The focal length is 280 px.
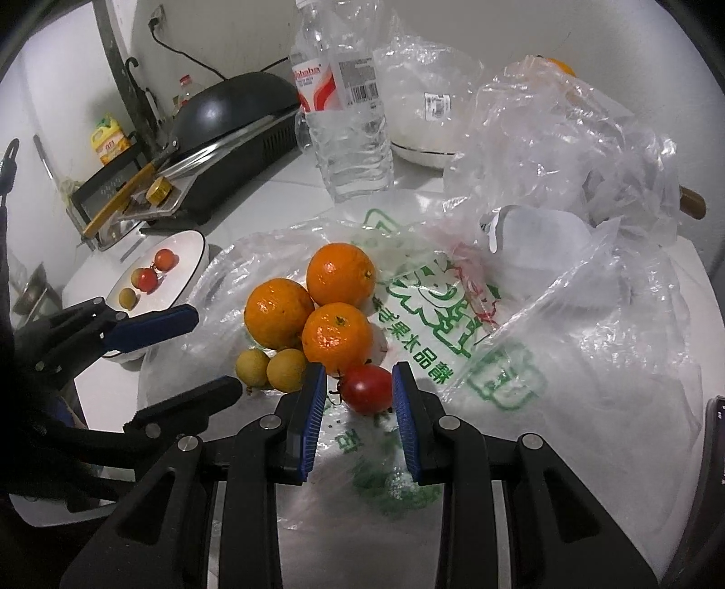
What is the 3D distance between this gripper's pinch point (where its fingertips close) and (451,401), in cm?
5.2

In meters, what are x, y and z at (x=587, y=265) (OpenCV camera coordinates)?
(0.114, -0.015, 0.104)

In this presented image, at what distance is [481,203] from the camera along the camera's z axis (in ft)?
0.430

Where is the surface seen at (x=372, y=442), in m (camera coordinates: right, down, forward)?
(0.007, 0.075, 0.129)

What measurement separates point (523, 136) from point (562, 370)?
0.428 ft

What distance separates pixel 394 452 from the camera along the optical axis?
123mm

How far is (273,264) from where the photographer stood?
0.199m

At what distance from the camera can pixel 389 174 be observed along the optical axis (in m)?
0.243

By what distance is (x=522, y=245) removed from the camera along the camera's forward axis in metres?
0.118

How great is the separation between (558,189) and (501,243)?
5.1 centimetres

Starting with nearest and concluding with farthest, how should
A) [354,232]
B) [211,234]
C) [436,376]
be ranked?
1. [436,376]
2. [354,232]
3. [211,234]

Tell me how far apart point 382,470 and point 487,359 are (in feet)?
0.269

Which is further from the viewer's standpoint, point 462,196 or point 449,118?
point 449,118

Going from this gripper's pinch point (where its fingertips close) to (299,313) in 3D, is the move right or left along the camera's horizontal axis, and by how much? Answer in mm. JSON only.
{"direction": "left", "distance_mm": 35}

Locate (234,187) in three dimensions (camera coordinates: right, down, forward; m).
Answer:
(-0.197, -0.172, 0.387)

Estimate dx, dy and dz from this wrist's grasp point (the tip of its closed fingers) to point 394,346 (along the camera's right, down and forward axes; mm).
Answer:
(21, -6, 35)

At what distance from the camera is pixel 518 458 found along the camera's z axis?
0.198 ft

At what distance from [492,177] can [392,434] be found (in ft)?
0.496

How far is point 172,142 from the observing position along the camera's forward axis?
1.188 feet

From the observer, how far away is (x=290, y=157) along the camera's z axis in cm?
44.7

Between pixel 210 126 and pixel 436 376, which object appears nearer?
pixel 436 376

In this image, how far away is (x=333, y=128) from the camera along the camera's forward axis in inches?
7.77

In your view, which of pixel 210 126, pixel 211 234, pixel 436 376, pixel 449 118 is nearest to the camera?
pixel 436 376

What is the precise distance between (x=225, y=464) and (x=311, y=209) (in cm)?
27.6

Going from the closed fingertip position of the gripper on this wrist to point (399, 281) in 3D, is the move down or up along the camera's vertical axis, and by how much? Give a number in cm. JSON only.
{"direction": "up", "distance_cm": 4.7}

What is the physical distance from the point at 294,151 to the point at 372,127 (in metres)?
0.335
